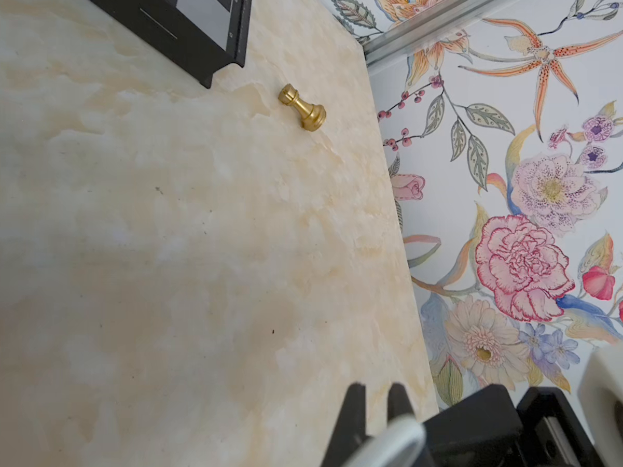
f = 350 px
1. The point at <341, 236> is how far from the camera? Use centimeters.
38.8 cm
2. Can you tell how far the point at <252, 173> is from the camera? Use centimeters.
29.9 cm
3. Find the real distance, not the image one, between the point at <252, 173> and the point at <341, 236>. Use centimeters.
13.0 cm
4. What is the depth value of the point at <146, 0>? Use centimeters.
21.8 cm
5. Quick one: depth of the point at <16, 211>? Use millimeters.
178 mm
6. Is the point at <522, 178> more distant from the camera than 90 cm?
no
